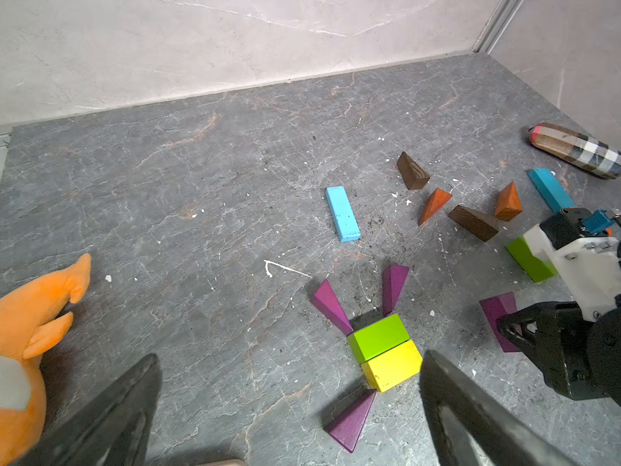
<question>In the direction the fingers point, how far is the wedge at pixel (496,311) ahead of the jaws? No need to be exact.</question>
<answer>17 centimeters</answer>
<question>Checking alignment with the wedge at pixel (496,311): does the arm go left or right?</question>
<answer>Right</answer>
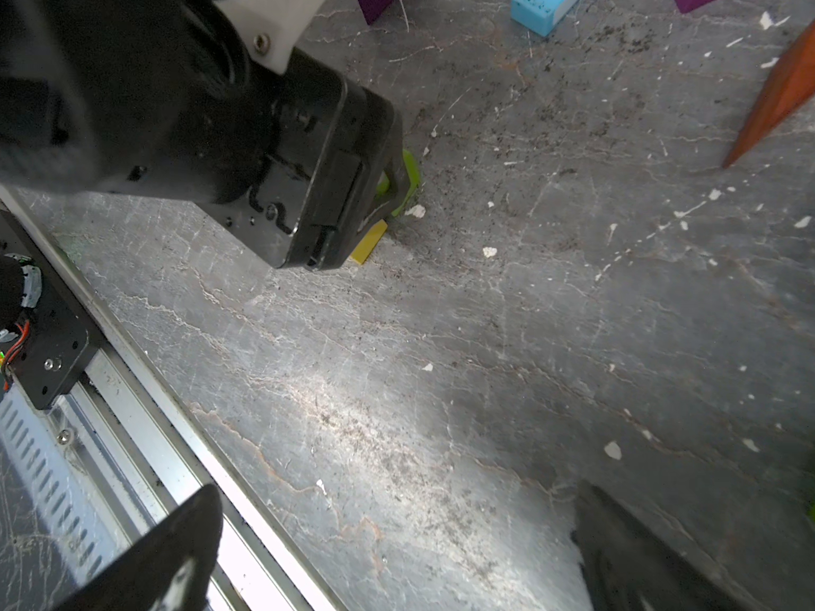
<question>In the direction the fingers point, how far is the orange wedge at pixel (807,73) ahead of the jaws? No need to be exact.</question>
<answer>12 centimeters</answer>
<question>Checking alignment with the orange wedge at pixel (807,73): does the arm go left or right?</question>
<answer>Right</answer>
